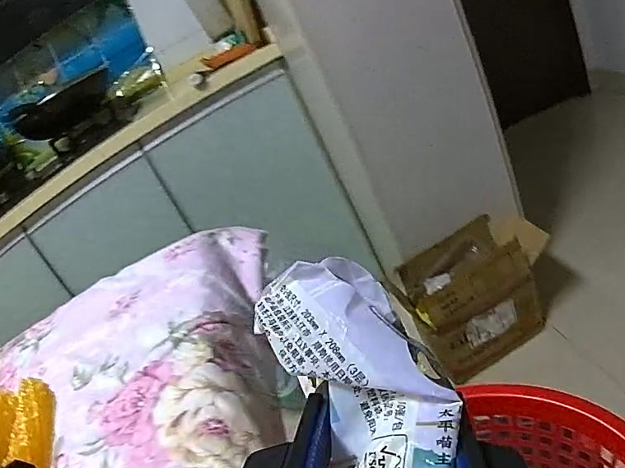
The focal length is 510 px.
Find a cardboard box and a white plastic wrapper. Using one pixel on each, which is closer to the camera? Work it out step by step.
Cardboard box: pixel (469, 290), depth ≈ 103.0 cm
White plastic wrapper: pixel (323, 316), depth ≈ 11.6 cm
Comparison: 11.6 < 103.0
Closer to the camera: white plastic wrapper
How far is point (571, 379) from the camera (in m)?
1.026
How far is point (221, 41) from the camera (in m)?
1.373
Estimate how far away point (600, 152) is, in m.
1.665
